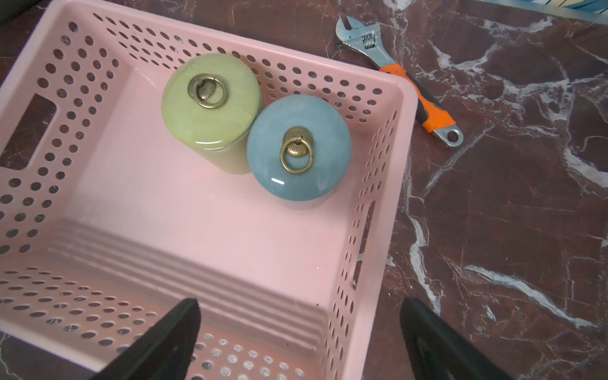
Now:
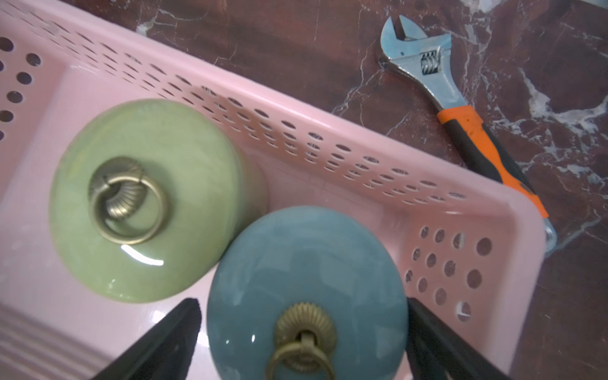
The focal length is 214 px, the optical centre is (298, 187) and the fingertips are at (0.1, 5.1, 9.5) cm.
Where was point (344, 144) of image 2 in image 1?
[313, 70]
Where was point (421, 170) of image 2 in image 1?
[355, 76]
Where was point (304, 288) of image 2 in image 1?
[297, 121]
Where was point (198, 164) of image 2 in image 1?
[238, 77]
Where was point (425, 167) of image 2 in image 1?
[357, 74]
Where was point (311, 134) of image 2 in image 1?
[294, 69]
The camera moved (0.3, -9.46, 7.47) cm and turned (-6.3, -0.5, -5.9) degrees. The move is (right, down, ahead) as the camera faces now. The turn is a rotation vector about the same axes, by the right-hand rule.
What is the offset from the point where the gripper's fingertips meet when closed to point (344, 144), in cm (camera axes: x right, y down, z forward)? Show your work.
Same point in image 1: (313, 70)
Lens distortion: small, but non-square pixels can throw off triangulation
Estimated depth ≈ 10.1 cm
Right of the camera = (x - centre x) · depth / focal length = (344 - 298) · 10.1 / 214 = 2.2 cm
Down from the camera = (y - centre y) · depth / focal length = (144 - 187) · 10.1 / 214 = -2.0 cm
Offset = (right, down, depth) - fingertips = (2.2, -2.0, 10.1) - (0.1, 5.1, 9.5) = (2.1, -7.1, 0.6) cm
Would closing now pinch that exact spot? no
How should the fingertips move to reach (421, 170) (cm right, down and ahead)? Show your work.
Same point in image 1: (355, 76)
Lens distortion: small, but non-square pixels can throw off triangulation
Estimated depth ≈ 9.5 cm
Right of the camera = (x - centre x) · depth / focal length = (421 - 298) · 9.5 / 214 = 5.5 cm
Down from the camera = (y - centre y) · depth / focal length = (170 - 187) · 9.5 / 214 = -0.8 cm
Offset = (right, down, depth) - fingertips = (5.5, -0.8, 9.5) - (0.1, 5.1, 9.5) = (5.4, -5.9, 0.0) cm
Would closing now pinch that exact spot? no
